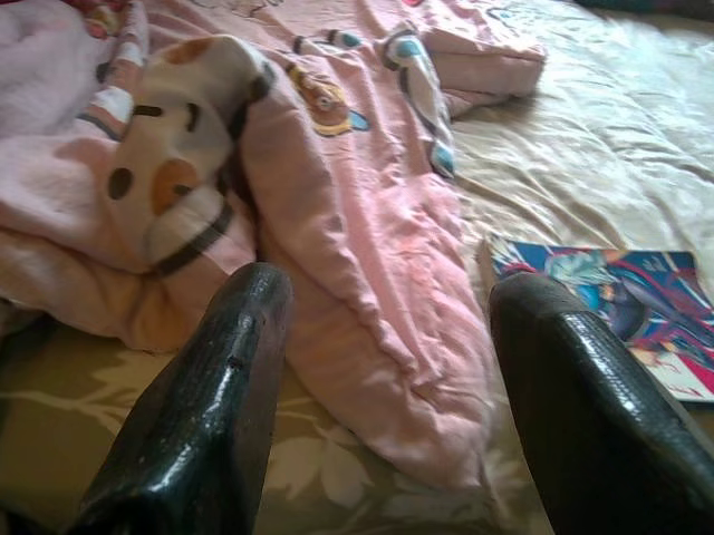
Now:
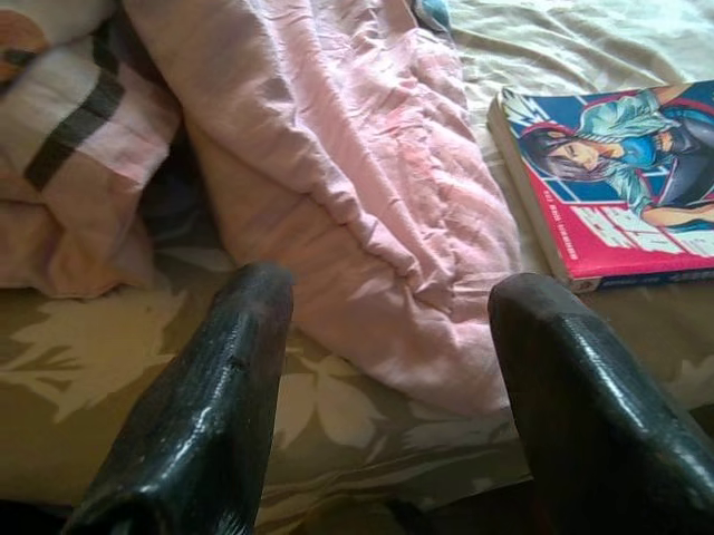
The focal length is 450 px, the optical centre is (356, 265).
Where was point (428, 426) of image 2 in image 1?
[406, 496]
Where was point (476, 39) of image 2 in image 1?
[474, 186]
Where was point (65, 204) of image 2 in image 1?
[182, 287]
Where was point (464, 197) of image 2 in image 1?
[455, 316]
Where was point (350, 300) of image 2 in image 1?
[363, 385]
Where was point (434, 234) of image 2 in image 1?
[430, 342]
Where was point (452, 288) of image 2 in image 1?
[439, 386]
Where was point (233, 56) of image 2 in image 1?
[311, 198]
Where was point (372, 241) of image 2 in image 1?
[384, 341]
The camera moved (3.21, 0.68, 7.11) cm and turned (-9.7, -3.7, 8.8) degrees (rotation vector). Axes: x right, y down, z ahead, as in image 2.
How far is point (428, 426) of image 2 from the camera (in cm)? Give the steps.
In image 1: (406, 496)
Lens distortion: small
With the camera's turn undone = (406, 496) rotated by (9.7, 3.7, -8.8) degrees = (459, 397)
Shift in x = 459 - 428 = 31 px
Pixels from centre = 459 - 356 = 103 px
Depth = (focal length × move right - pixels from centre × move ahead) / shift = (450 × 3.21 - 103 × 7.11) / 31 = (1444.5 - 732.33) / 31 = 712.17 / 31 = 23.0 cm
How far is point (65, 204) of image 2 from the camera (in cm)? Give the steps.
In image 1: (182, 287)
Lens distortion: small
With the camera's turn undone = (182, 287) rotated by (9.7, 3.7, -8.8) degrees = (214, 235)
Shift in x = 214 - 65 = 149 px
Pixels from centre = 214 - 356 = -142 px
Depth = (focal length × move right - pixels from centre × move ahead) / shift = (450 × 3.21 - (-142) × 7.11) / 149 = (1444.5 - (-1009.62)) / 149 = 2454.12 / 149 = 16.5 cm
